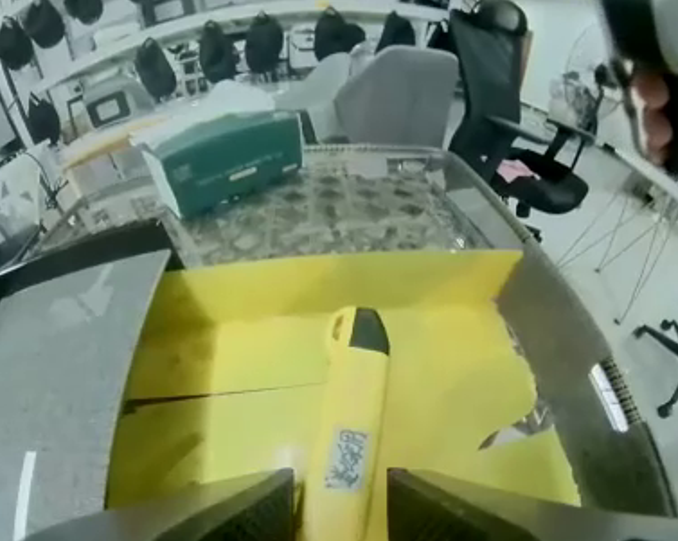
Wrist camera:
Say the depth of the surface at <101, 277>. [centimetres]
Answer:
11.5 centimetres
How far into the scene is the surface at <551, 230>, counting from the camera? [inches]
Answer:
60.4 inches
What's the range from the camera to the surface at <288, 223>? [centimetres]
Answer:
28.3 centimetres
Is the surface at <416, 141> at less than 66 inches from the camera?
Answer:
Yes
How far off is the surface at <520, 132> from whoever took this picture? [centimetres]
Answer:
77.3 centimetres
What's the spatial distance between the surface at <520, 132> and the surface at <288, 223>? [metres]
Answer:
0.892 metres
